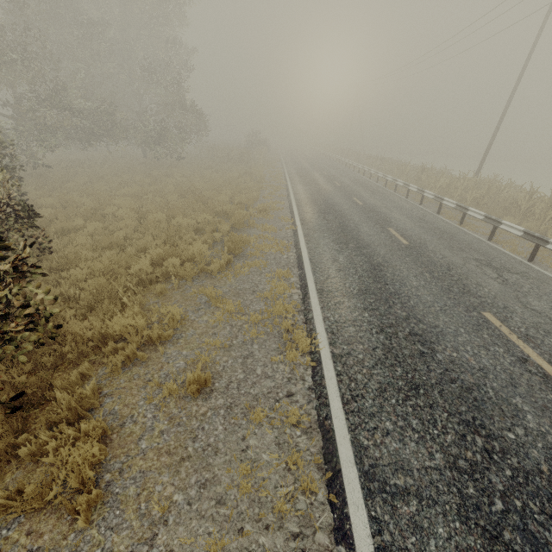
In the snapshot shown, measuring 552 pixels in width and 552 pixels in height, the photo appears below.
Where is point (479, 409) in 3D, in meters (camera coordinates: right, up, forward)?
(2.81, -1.84, 3.82)

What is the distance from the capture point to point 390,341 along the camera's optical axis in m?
5.03

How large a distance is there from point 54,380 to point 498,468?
5914 millimetres

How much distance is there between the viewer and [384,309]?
5961 millimetres

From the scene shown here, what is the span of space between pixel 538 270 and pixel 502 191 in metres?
9.20

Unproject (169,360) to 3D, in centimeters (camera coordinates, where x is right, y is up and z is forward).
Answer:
(-181, -143, 468)

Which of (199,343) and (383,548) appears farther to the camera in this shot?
(199,343)

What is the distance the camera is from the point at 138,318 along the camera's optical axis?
500cm

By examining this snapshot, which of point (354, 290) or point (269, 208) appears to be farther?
point (269, 208)

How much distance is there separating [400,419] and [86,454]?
12.1 feet

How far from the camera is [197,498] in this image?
2961mm

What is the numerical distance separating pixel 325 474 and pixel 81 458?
2629mm

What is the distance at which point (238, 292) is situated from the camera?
6.72 meters

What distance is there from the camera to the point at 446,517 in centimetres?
274

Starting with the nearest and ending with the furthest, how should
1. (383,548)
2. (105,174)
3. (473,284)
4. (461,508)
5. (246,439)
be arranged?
(383,548) → (461,508) → (246,439) → (473,284) → (105,174)

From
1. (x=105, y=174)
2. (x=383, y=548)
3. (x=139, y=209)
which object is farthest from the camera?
(x=105, y=174)

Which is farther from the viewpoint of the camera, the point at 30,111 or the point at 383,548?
the point at 30,111

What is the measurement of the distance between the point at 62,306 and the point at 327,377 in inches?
217

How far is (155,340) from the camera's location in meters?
4.88

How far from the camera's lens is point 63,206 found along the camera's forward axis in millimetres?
12203

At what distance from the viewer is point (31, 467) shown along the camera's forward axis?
320 cm

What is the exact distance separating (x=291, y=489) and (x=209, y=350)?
257cm

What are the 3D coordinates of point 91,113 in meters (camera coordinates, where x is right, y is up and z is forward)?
(-12.84, 11.34, 19.25)
